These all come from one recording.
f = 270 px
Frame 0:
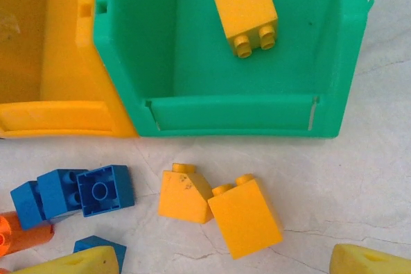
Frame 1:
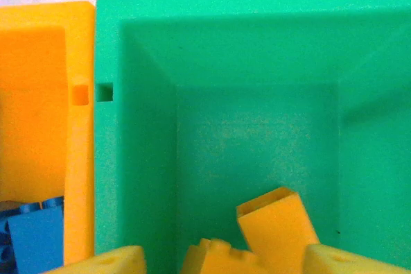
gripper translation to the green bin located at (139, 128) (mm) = left: 33, then up: 35, then forward: 33
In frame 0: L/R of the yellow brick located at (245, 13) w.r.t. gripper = right
